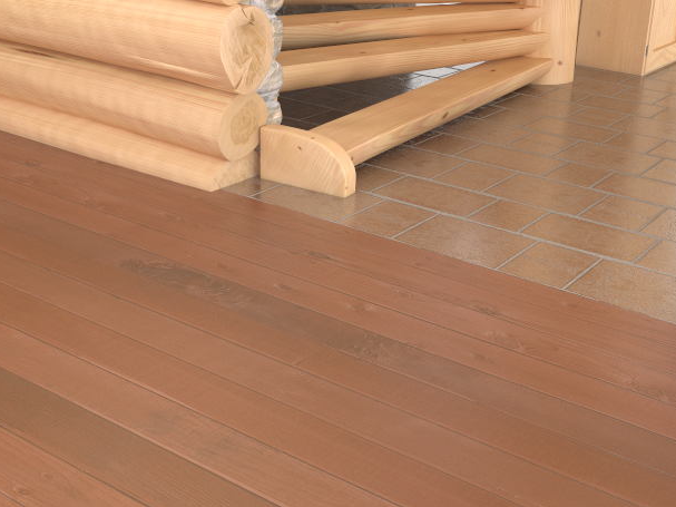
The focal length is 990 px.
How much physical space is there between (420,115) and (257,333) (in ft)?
7.93

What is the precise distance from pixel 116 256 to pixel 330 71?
200cm

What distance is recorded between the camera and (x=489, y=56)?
6682 millimetres

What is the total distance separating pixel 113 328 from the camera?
349cm

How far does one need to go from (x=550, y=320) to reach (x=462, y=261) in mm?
594

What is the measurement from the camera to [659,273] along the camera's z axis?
4.05 meters

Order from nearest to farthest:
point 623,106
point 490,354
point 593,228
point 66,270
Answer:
1. point 490,354
2. point 66,270
3. point 593,228
4. point 623,106

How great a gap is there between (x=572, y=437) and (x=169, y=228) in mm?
2130

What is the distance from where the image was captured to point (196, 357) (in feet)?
10.9

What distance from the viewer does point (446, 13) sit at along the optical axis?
655 cm

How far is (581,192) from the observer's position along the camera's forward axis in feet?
16.3

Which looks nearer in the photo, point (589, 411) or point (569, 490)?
point (569, 490)

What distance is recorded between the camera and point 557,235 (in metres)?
4.42

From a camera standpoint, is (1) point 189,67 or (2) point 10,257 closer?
(2) point 10,257

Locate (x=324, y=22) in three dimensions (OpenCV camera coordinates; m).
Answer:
(-0.08, -1.42, 6.06)

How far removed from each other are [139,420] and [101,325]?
644 millimetres

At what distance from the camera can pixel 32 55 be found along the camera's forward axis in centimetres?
553

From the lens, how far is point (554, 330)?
11.7 feet

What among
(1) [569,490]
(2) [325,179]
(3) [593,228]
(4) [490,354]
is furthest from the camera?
(2) [325,179]

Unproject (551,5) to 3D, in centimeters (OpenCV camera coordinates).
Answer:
(154, -179, 703)

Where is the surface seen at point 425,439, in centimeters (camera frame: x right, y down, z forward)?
(26, 54, 289)

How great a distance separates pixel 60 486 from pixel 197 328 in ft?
3.10

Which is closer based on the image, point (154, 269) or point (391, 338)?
point (391, 338)
